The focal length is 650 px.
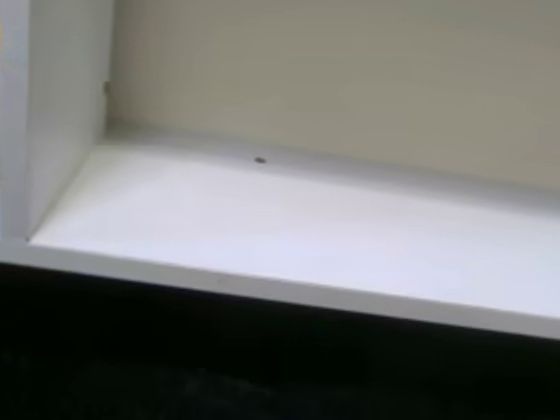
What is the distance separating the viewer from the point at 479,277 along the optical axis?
36.2 cm

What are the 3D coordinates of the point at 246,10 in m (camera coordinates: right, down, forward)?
(-0.024, -0.137, 0.463)

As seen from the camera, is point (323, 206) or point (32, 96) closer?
point (32, 96)

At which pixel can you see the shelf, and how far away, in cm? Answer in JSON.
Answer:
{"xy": [443, 231], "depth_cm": 41.3}

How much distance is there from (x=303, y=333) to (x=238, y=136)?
0.532 feet

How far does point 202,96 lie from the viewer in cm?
48.7

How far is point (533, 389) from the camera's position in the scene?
0.415m

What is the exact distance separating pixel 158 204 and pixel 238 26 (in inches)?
6.30

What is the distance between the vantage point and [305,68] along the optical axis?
0.480m

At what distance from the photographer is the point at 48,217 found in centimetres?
33.5

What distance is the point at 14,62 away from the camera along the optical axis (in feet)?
0.910

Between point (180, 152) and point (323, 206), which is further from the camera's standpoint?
point (180, 152)

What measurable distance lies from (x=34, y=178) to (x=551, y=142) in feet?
1.256

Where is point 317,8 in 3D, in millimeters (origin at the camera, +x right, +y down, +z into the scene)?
(26, -139, 464)

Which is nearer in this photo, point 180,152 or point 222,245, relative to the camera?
point 222,245

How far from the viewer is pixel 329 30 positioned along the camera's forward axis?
47.0 cm

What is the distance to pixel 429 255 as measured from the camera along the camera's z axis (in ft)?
1.231

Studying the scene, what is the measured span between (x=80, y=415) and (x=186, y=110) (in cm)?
24.4
